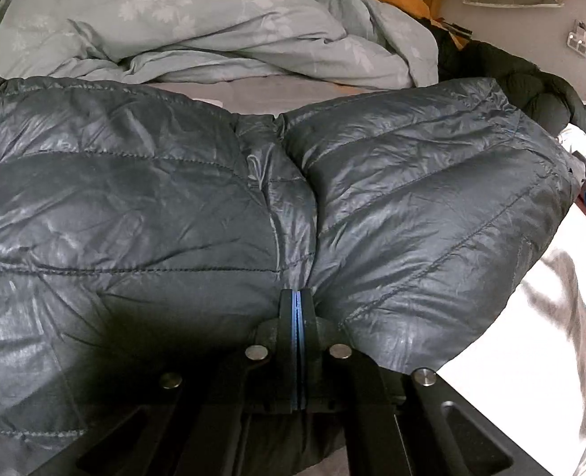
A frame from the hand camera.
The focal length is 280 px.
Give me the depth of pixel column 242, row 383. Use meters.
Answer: 0.064 meters or so.
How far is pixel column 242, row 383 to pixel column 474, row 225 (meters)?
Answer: I get 0.142 meters.
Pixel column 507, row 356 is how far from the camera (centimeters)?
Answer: 13.2 centimeters.
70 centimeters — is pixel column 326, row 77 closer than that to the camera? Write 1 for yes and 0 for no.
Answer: 1
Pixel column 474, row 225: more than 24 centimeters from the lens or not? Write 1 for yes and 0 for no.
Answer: 0
